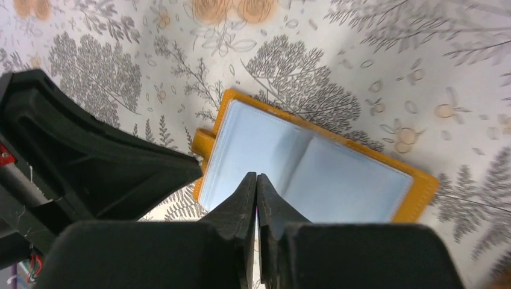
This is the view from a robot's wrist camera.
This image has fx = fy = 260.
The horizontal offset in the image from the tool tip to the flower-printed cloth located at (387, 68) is 0.082 m right.
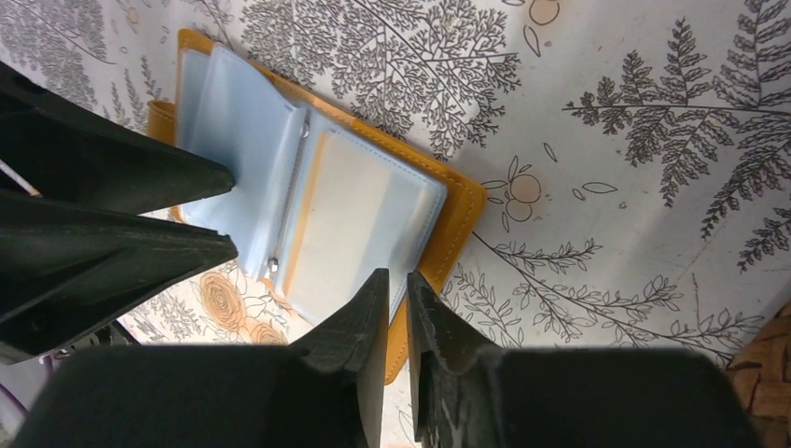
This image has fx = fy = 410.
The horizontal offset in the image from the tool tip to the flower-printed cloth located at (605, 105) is 0.059 m right.
